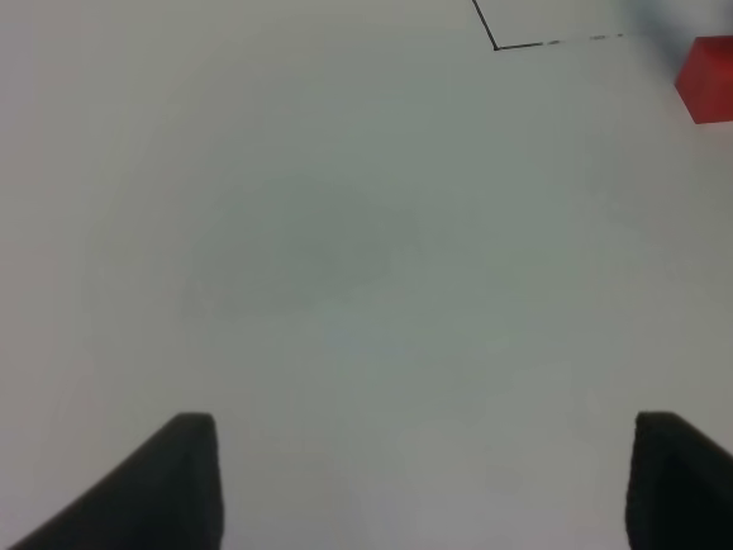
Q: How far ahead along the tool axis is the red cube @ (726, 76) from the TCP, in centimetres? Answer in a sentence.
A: The along-axis distance from the fingertips to the red cube @ (726, 76) works out to 36.9 cm.
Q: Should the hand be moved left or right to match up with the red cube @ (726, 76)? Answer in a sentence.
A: For alignment with the red cube @ (726, 76), the direction of travel is right.
